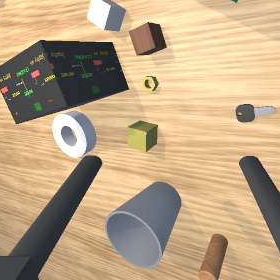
In this image, the cube at x=142, y=135 is behind the key at x=252, y=112 by roughly 6 centimeters.
The scene depth at the block at x=147, y=39 is 21 centimeters.
The box at x=58, y=77 has a depth from the camera of 20 centimeters.
The scene depth at the nut at x=146, y=84 is 25 centimeters.
The direct distance between the key at x=252, y=112 and the nut at x=146, y=84 works out to 12 centimeters.
Of the spot at x=88, y=75 and the spot at x=217, y=238, the more remote from the camera is the spot at x=217, y=238.
Looking at the spot at x=142, y=32 and the cup at x=134, y=234, the one further back is the cup at x=134, y=234.
Seen from the camera, the spot at x=180, y=125 lies at a depth of 25 centimeters.
